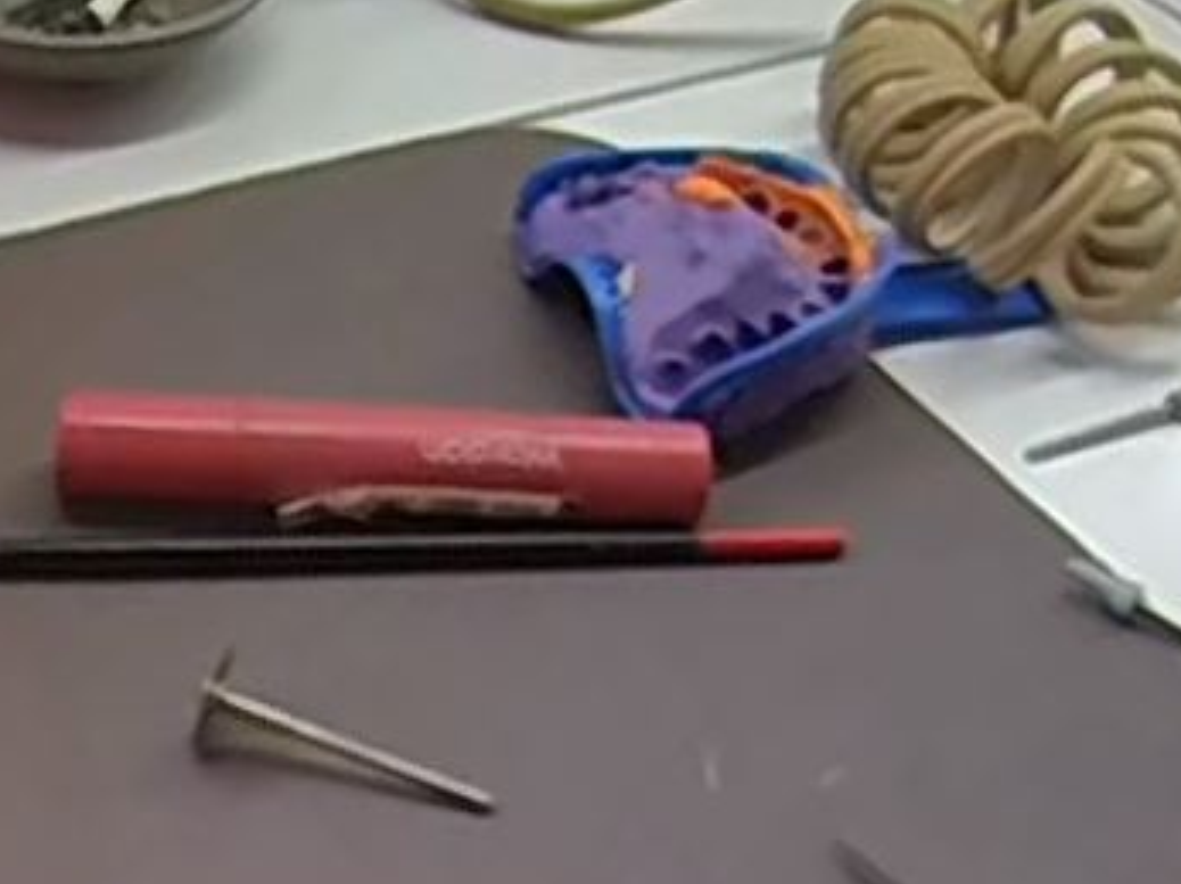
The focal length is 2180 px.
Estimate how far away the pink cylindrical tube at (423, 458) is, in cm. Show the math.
Opposite edges: (54, 446), (714, 471)
Actual size ≈ 10.8 cm
Size in pixels = sqrt((714 - 54)^2 + (471 - 446)^2) = 660 px
Depth = focal length * actual size / size in pixels = 2180 * 10.8 / 660 = 35.7 cm
